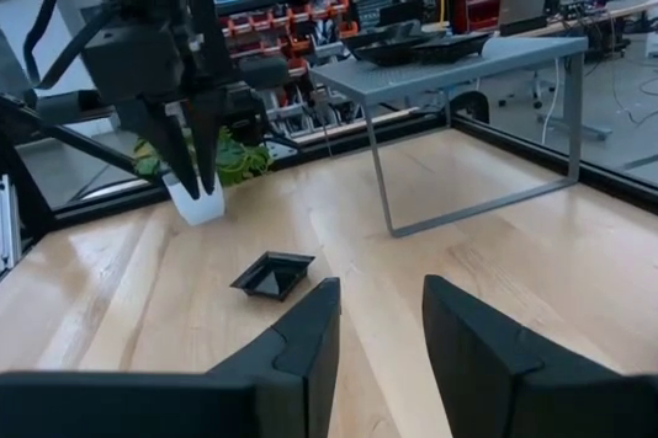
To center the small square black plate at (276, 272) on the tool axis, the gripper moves 7.2 cm to the left and 12.7 cm down.
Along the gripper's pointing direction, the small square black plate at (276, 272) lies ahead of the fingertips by 25.4 cm.
